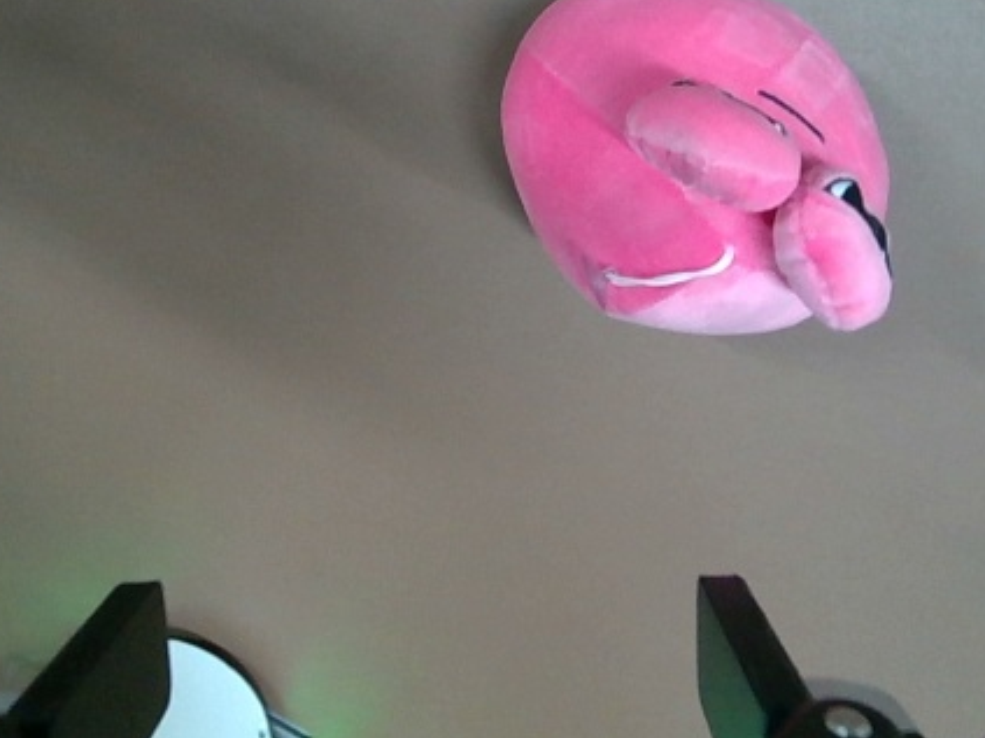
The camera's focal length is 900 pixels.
Input: Find the gripper displacement, left-right and up-down in the camera view, that aligns it with the toy.
Output: 8.1 centimetres right; 7.5 centimetres up.
Input: How far ahead, along the approach direction, is the toy from the gripper fingers?
Output: Around 14.1 centimetres.
